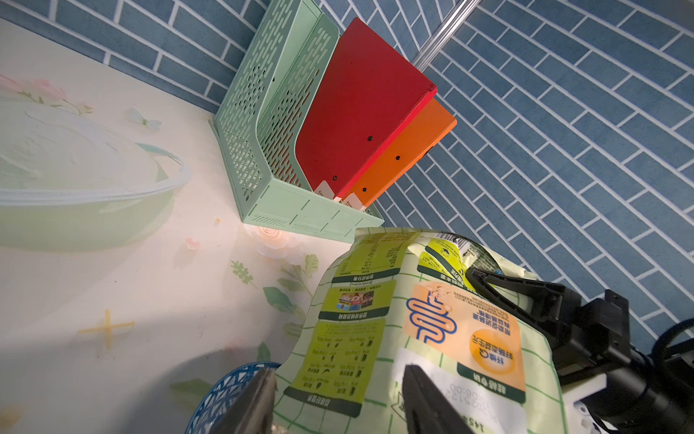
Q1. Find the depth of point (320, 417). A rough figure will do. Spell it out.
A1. one hundred forty-six millimetres

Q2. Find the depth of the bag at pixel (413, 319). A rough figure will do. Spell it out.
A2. one hundred sixty-seven millimetres

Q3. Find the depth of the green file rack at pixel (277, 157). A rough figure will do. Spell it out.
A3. four hundred eighty-four millimetres

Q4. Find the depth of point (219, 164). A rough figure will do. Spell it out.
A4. four hundred thirty-four millimetres

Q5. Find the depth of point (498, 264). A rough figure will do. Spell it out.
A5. two hundred fifty millimetres

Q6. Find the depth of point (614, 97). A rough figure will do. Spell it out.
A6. five hundred twenty-nine millimetres

